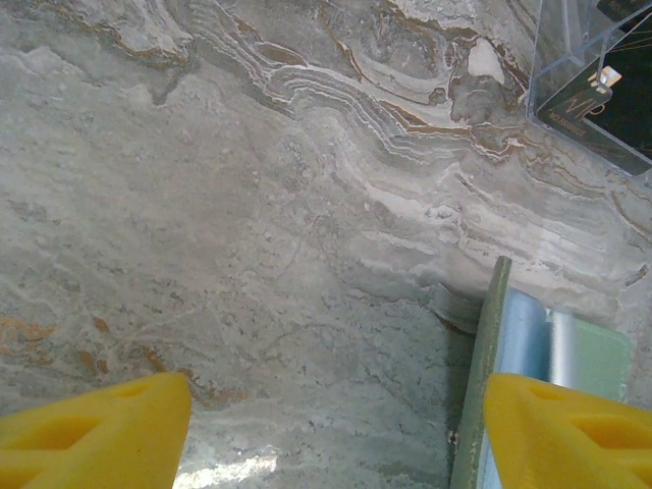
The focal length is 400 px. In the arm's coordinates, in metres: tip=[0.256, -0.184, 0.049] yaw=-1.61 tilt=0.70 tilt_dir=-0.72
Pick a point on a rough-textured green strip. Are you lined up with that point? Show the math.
Rough-textured green strip: pixel (472, 427)
Spot straight below the gripper: (282, 365)
Error right in the image ≈ 0.072 m
Error up in the image ≈ -0.029 m
Image right, in the arm's axes = (cos(yaw), sin(yaw)) = (cos(-1.61), sin(-1.61)) = (-0.039, -0.999)
Image up, in the arm's axes = (-sin(yaw), cos(yaw)) = (0.999, -0.039)
Move = error right × image right + error up × image up = 0.072 × (-0.039, -0.999) + (-0.029) × (0.999, -0.039) = (-0.032, -0.071) m
Goal = tip + move = (0.256, -0.184) + (-0.032, -0.071) = (0.224, -0.255) m
Distance to move = √((-0.032)² + (-0.071)²) = 0.078 m
Lined up (within 0.02 m)? 0.078 ≥ 0.02, so no
